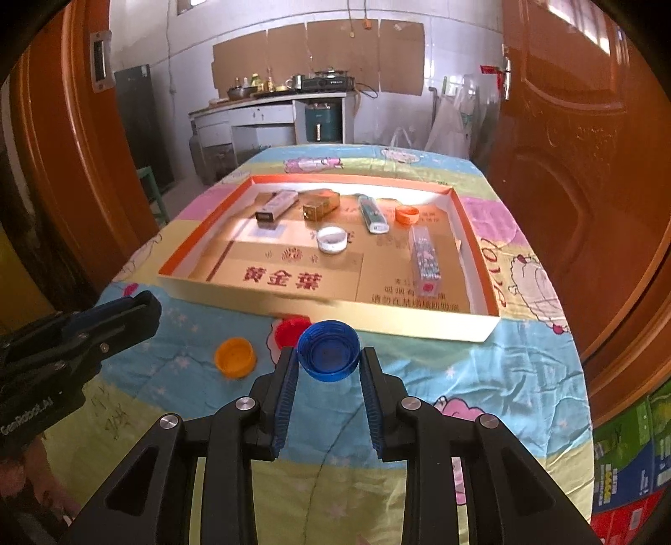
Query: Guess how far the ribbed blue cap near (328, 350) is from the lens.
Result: Roughly 125 mm
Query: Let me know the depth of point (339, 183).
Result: Roughly 344 mm
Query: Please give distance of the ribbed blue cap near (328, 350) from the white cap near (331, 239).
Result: Roughly 152 mm
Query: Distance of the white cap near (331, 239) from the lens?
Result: Roughly 255 mm
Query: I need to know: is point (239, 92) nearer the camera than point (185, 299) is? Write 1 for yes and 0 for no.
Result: 0
